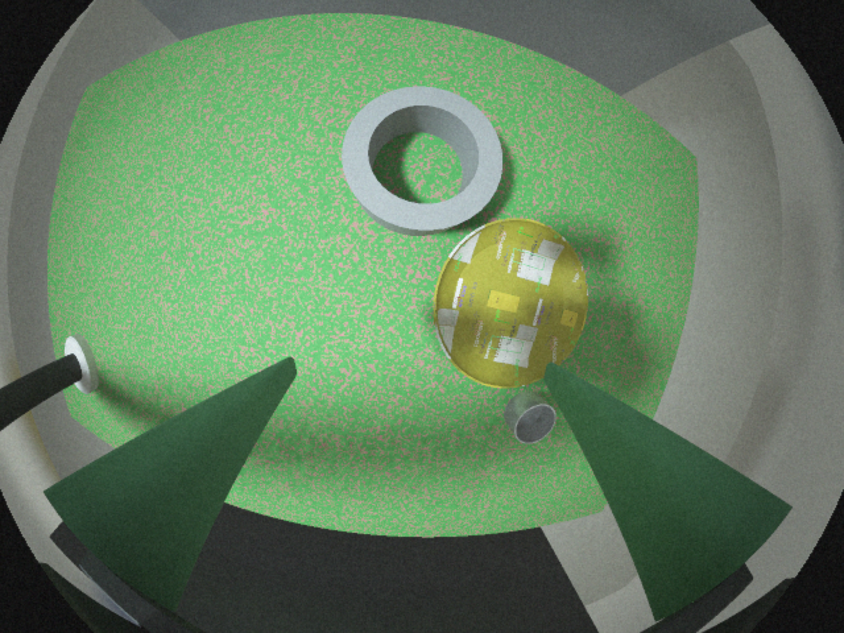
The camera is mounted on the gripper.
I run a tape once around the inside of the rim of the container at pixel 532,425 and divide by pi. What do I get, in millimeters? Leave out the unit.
42
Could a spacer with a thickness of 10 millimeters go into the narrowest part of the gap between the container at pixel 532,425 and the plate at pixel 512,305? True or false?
True.
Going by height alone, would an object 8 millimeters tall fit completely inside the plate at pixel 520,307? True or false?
True.
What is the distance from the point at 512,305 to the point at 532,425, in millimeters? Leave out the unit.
134
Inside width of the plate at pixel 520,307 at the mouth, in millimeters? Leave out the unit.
144
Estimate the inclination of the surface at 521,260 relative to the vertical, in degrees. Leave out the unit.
90
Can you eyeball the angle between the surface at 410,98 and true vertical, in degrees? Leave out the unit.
89
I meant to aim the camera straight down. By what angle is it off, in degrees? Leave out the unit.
13
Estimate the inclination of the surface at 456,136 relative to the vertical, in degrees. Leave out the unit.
0
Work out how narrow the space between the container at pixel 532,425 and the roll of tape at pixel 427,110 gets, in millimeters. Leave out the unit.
172
